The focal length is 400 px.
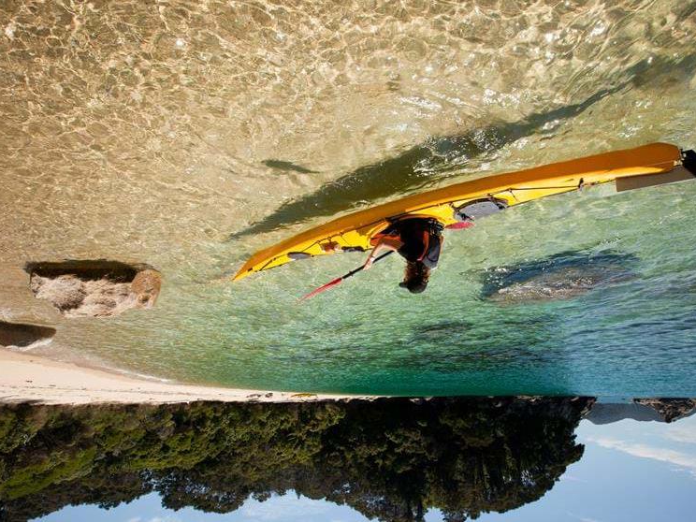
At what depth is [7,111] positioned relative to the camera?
2725mm

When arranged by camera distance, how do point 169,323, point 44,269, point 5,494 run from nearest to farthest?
point 44,269 → point 169,323 → point 5,494

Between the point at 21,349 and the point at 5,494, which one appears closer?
the point at 21,349

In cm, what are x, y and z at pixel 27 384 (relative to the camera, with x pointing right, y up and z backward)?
(-712, -274, -889)

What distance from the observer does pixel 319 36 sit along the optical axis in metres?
2.35

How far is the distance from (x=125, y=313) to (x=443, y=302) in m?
4.64

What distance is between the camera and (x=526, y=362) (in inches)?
362

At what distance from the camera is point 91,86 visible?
2.59 meters

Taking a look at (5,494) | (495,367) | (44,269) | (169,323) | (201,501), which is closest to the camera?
(44,269)

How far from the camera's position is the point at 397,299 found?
5901mm

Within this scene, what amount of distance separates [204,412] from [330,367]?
808 centimetres

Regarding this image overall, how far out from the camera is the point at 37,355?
758 centimetres

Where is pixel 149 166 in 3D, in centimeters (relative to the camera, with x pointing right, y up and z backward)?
(-161, 77, -324)

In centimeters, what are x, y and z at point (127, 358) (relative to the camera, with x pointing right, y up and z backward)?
(-444, -198, -805)

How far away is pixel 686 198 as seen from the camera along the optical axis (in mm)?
3862

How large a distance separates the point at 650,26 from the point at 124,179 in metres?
3.88

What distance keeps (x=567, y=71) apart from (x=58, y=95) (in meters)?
3.36

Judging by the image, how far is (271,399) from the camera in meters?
15.6

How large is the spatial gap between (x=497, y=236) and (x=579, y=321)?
3.58 metres

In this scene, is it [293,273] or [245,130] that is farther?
[293,273]

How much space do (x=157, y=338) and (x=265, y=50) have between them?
5814 millimetres

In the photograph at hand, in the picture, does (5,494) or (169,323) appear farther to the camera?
(5,494)

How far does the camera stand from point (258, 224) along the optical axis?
404cm
